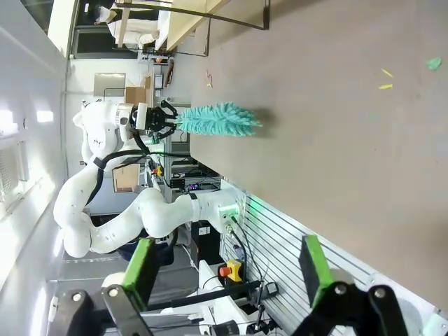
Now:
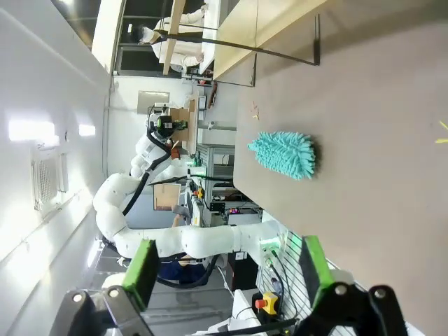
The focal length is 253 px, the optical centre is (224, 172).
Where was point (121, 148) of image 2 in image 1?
[79, 133]
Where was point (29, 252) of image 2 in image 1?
out of view
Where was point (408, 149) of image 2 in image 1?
[354, 98]
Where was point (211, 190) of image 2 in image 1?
[170, 166]
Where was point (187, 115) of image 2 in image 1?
[143, 93]
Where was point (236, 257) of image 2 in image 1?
[200, 233]
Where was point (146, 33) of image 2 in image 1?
[102, 13]
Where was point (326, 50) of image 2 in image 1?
[275, 15]
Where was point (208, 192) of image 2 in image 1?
[168, 168]
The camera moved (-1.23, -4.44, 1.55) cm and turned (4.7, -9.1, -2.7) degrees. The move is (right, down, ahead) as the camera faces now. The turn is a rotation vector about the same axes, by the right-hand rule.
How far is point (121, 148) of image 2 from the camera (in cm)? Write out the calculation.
Match in image 1: (79, 133)
Lens distortion: too large to triangulate
Depth by eye ≈ 595.4 cm
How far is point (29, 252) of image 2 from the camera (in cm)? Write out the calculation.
Match in image 1: out of view, so can't triangulate
Depth by eye ≈ 222.0 cm
